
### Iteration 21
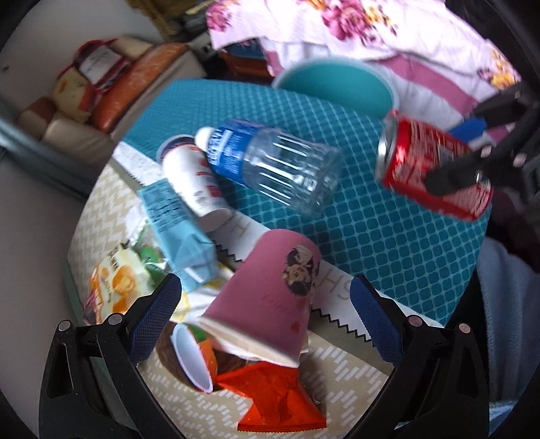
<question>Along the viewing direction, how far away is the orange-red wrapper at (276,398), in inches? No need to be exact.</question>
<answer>5 inches</answer>
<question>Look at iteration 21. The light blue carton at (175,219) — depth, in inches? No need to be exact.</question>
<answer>7 inches</answer>
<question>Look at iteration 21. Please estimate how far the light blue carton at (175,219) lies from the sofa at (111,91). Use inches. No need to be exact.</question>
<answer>50 inches</answer>

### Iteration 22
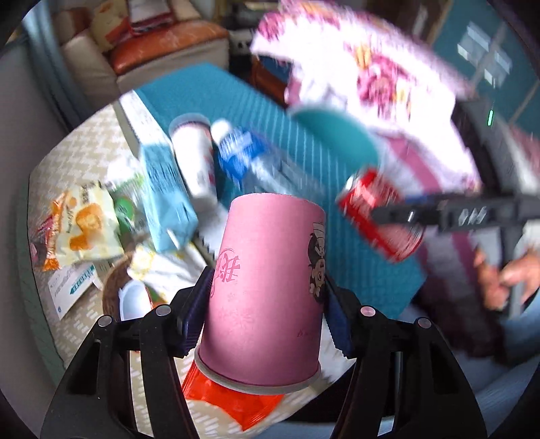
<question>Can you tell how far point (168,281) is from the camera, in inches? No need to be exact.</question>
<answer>7 inches</answer>
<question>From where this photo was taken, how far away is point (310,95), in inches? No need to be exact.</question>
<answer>22 inches</answer>
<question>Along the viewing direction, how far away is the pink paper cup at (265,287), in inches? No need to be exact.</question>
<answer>3 inches</answer>
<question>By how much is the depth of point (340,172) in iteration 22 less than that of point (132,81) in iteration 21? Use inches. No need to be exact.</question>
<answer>18 inches</answer>
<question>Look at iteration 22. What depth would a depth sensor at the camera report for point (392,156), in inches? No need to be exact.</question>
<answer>18 inches</answer>
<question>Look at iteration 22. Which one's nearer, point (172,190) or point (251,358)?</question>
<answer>Point (251,358)</answer>
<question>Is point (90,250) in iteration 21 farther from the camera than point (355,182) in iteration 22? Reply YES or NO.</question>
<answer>YES</answer>
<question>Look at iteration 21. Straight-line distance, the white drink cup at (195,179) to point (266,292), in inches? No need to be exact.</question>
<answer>5 inches</answer>
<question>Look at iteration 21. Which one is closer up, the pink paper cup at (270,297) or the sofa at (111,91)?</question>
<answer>The pink paper cup</answer>
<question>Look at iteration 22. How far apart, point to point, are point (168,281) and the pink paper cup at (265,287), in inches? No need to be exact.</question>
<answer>5 inches</answer>
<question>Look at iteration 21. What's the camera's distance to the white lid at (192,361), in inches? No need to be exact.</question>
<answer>6 inches</answer>
